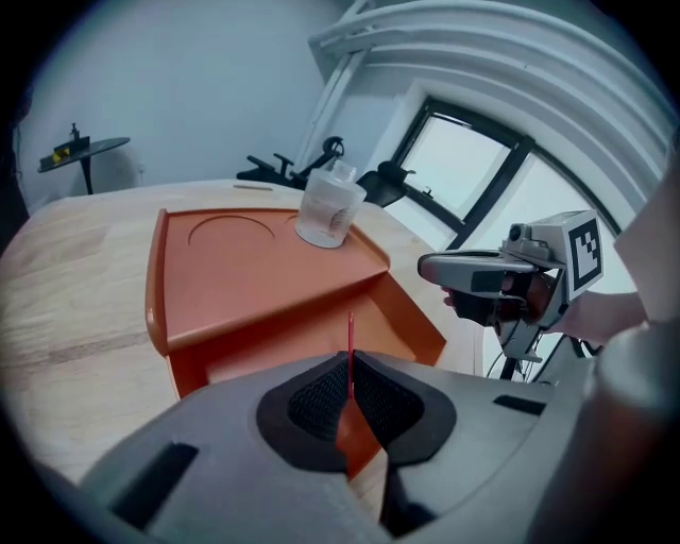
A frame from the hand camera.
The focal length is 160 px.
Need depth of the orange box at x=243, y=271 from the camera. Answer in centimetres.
approximately 11.2 cm
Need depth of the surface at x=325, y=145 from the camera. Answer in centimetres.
approximately 103.3 cm
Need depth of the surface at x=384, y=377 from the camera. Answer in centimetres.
approximately 7.4 cm
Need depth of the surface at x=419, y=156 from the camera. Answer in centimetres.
approximately 118.1 cm
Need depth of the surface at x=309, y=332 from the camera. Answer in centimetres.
approximately 17.0 cm
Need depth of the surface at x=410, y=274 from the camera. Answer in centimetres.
approximately 40.4 cm
